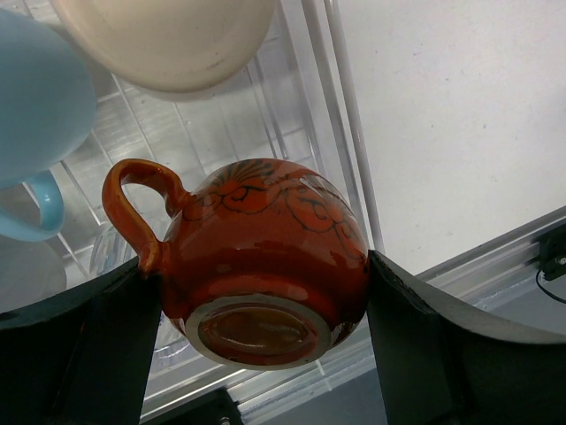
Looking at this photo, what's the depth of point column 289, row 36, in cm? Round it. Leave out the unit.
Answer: 26
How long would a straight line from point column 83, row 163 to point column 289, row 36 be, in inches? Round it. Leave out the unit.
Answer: 7
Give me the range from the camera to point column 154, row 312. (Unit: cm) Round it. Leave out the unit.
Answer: 13
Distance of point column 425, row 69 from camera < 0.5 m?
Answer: yes
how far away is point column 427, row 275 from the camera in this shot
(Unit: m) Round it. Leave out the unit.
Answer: 0.39
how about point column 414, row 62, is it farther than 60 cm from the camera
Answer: no
